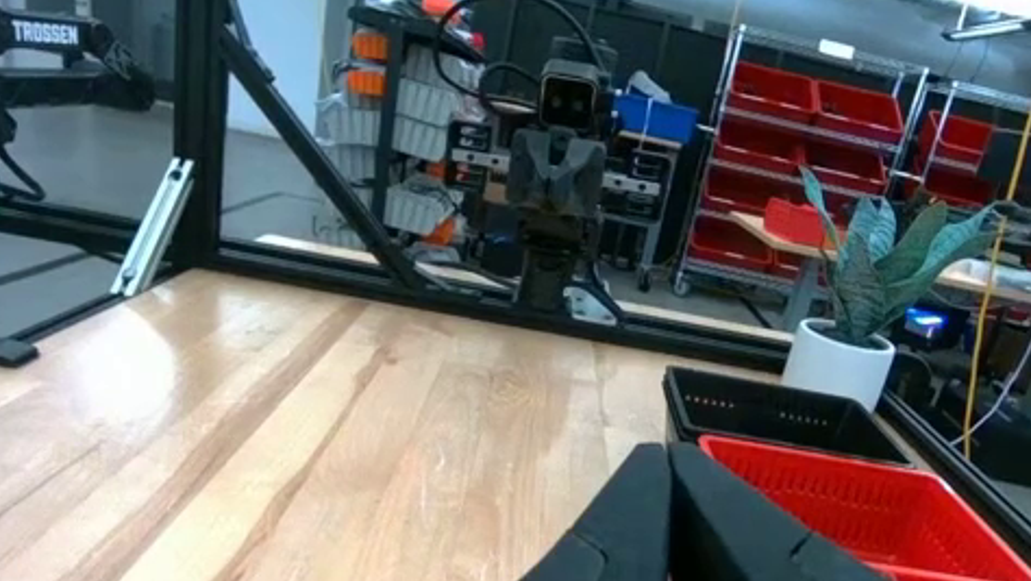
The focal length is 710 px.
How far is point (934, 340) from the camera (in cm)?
335.6
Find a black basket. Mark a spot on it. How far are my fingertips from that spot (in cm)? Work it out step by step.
Where the fingertips would meet: pixel (660, 471), depth ≈ 10.9 cm
Black basket: pixel (718, 403), depth ≈ 54.2 cm
Forward = object depth - fingertip depth = 54.2 - 10.9 = 43.3 cm
Right of the fingertips ≈ 8.6 cm
Down from the fingertips ≈ 2.1 cm
Straight-line distance = √(forward² + right² + down²) = √(43.3² + 8.6² + 2.1²) = 44.2 cm
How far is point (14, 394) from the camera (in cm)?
42.8
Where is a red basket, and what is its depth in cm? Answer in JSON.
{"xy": [888, 512], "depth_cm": 42.0}
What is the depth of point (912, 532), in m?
0.415
